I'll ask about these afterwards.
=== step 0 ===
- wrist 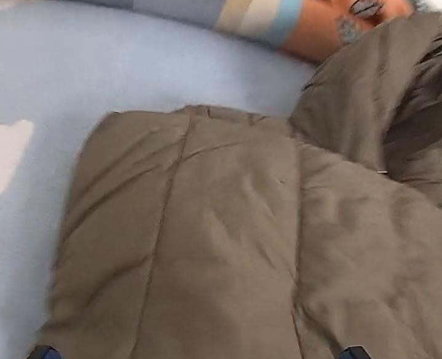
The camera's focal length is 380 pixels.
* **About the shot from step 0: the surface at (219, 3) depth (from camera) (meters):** 0.45
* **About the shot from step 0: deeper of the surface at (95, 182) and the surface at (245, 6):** surface at (245, 6)
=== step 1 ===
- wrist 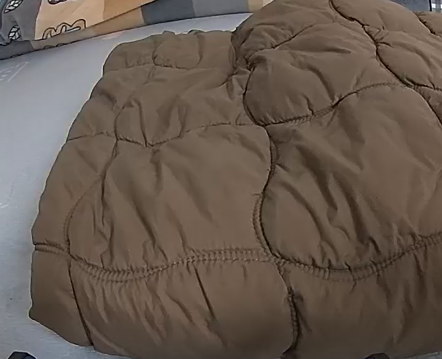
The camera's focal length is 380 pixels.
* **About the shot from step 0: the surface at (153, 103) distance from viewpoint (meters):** 0.35
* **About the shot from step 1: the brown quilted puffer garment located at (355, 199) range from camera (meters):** 0.16
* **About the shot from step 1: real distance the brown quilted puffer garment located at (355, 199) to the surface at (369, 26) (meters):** 0.18
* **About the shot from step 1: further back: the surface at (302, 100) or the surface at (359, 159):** surface at (302, 100)
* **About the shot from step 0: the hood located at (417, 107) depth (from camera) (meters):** 0.44
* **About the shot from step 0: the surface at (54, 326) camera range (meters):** 0.15
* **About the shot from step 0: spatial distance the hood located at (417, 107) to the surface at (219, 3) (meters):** 0.28
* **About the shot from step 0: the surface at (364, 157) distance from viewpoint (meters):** 0.31
